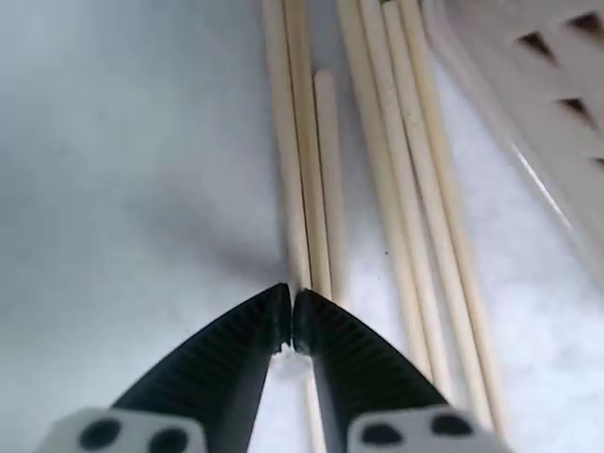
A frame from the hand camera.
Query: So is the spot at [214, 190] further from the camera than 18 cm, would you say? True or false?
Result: False.
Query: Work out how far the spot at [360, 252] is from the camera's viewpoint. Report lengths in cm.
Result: Maybe 12.5 cm.
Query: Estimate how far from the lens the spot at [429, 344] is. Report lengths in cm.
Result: Close to 13.3 cm.
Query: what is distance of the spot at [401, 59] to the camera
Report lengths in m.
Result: Somewhere near 0.111 m.
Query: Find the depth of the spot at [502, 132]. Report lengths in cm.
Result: Roughly 11.6 cm.
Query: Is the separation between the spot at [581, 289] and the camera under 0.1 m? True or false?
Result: False.
